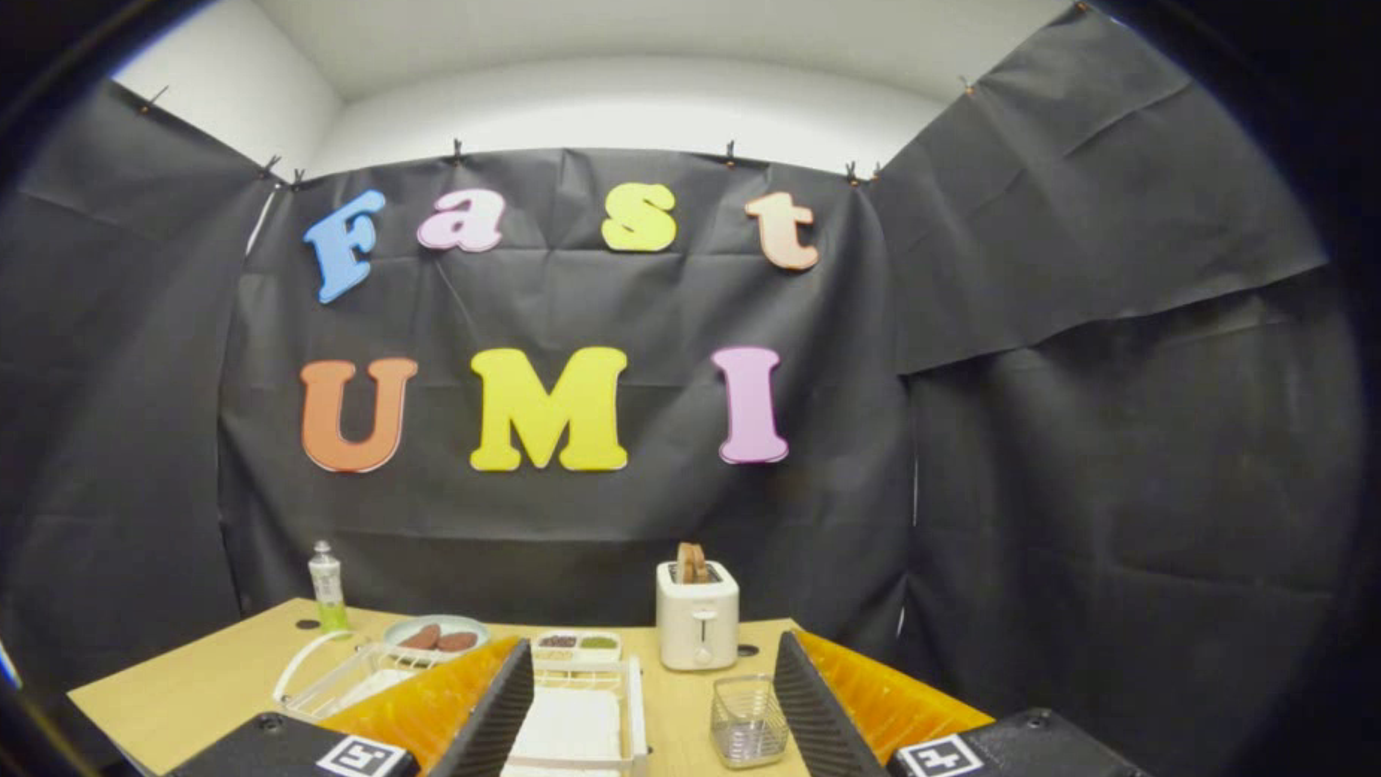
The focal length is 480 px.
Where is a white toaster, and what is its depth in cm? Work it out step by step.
Position in the image: (695, 604)
Endpoints: (656, 615), (737, 615)
Size in pixels = 737 - 656 = 81 px
Real size: about 12.6 cm
Distance from the camera = focal length * real size / size in pixels = 480 * 12.6 / 81 = 74.7 cm
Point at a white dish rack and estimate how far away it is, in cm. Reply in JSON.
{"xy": [576, 761], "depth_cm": 34.0}
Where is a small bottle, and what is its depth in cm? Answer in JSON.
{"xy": [324, 567], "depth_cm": 66.7}
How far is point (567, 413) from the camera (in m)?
1.045
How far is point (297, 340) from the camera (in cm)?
92.9
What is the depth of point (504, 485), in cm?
101.0
